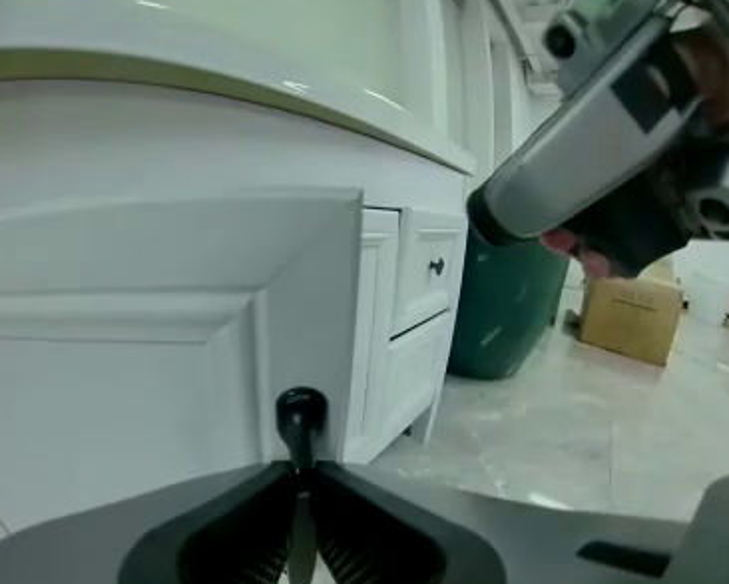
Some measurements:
<question>How far back from the lens is pixel [471, 481]?</question>
<answer>29.2 inches.</answer>
<question>How far back from the lens is pixel [437, 282]?</question>
<answer>25.7 inches.</answer>
<question>How far back from the lens is pixel [560, 345]?</question>
<answer>68.2 inches.</answer>
<question>How far back from the lens is pixel [419, 182]?</question>
<answer>20.8 inches.</answer>
<question>How far back from the lens is pixel [431, 333]?</question>
<answer>26.8 inches.</answer>
